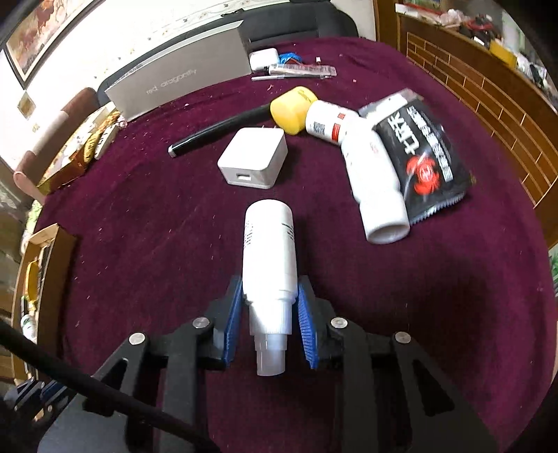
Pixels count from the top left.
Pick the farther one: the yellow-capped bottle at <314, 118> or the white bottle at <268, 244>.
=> My answer is the yellow-capped bottle.
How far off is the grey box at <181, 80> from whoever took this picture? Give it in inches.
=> 11.5 in or so.
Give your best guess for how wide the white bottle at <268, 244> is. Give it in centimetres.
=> It's about 2.8 cm across.
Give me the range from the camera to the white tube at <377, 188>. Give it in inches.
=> Around 4.6 in.
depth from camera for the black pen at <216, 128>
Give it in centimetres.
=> That's 21.3 cm.
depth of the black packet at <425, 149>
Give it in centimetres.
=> Maybe 11.2 cm.
